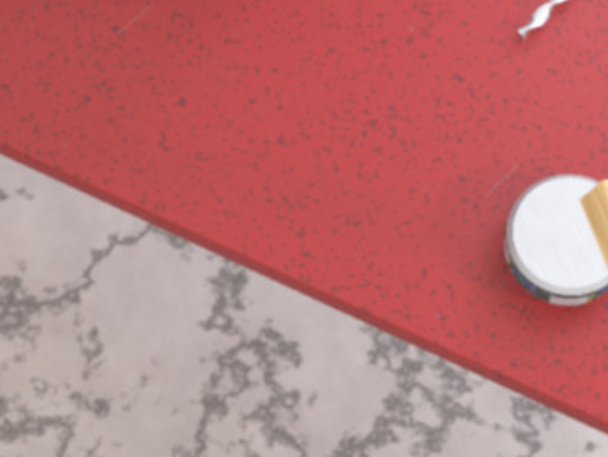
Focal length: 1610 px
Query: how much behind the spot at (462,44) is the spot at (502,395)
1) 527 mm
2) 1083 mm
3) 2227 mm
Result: 1
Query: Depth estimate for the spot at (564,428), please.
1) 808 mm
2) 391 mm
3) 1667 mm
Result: 3
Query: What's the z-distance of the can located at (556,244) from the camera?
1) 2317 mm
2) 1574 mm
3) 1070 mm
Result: 3
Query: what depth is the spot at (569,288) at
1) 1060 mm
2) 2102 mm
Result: 1
